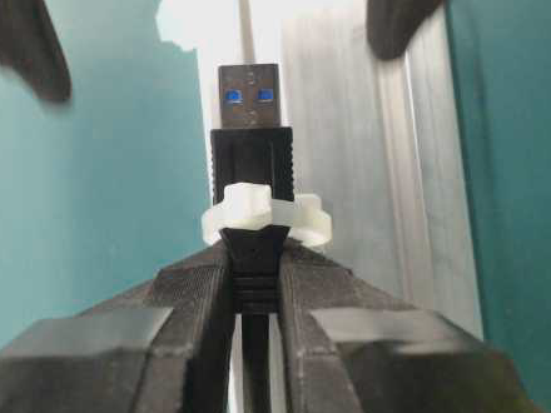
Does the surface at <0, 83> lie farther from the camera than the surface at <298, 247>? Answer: yes
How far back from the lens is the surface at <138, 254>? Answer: 21.3cm
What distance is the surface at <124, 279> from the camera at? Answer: 21.2cm
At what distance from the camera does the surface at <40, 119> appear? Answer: 21.6cm
